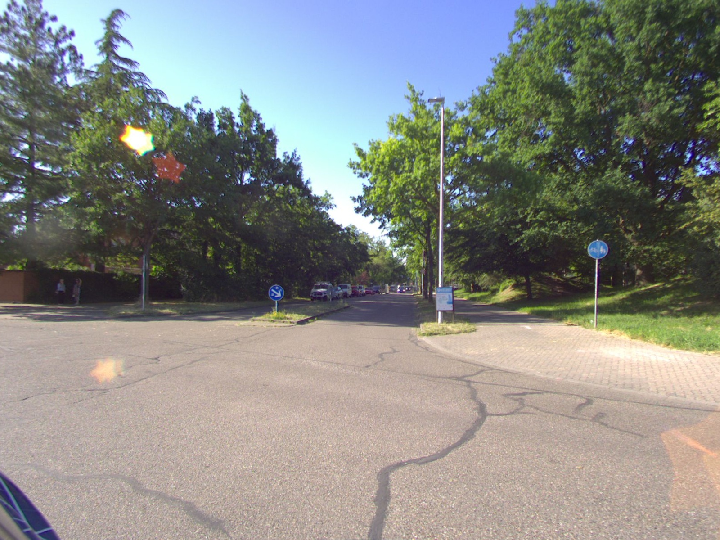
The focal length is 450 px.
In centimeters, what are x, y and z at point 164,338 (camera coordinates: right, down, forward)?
(-529, 180, 1216)

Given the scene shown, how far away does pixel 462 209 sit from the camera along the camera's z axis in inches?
1005

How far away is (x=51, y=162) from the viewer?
27.6m

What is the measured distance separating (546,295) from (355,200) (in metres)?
21.4

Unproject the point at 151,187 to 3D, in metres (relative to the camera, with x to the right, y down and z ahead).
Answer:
(-11.35, -4.36, 24.57)

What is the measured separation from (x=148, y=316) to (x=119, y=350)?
12.2m

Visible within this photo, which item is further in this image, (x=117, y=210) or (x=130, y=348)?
(x=117, y=210)

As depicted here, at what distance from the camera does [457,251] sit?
3578 centimetres

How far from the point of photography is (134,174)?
22.4m

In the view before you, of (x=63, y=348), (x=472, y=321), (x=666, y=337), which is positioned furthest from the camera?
(x=472, y=321)

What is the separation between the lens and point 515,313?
2510 centimetres

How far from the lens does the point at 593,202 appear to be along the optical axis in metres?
21.4

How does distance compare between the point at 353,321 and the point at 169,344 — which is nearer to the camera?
the point at 169,344

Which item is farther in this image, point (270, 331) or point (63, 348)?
point (270, 331)

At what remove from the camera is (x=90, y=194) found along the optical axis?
22.5m

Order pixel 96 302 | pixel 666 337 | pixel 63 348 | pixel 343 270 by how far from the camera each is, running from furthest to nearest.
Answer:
1. pixel 343 270
2. pixel 96 302
3. pixel 666 337
4. pixel 63 348

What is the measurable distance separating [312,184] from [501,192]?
2164 centimetres

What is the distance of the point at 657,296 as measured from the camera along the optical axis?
22.4 m

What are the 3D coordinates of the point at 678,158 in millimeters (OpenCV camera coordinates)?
(17268, -5895, 24187)

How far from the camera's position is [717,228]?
17988 millimetres

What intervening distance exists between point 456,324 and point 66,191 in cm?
2241

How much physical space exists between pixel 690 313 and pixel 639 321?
12.2 feet

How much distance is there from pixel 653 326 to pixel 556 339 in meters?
3.35
